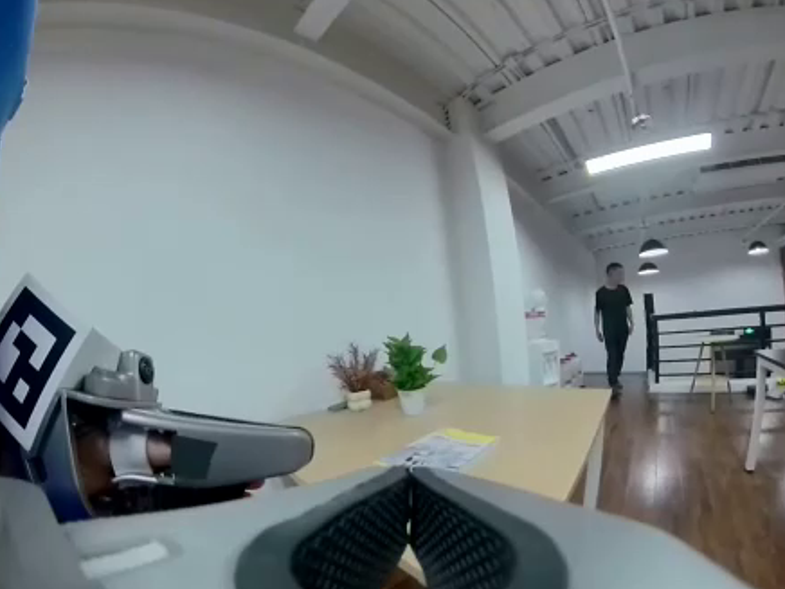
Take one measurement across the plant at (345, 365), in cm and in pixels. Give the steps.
True size ≈ 19.1 cm
Opposite edges: (328, 360), (373, 374)
Size in pixels = √((373 - 328)² + (374 - 360)²) = 47 px
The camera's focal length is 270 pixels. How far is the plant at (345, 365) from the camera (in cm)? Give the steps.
Distance from the camera = focal length · true size / size in pixels = 270 · 19.1 / 47 = 109.7 cm
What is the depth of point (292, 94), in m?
1.06
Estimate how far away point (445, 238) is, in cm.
187.7
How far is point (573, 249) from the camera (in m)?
4.58
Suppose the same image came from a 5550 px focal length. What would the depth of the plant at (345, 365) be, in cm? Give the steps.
Distance from the camera = focal length · true size / size in pixels = 5550 · 19.1 / 47 = 2255.4 cm
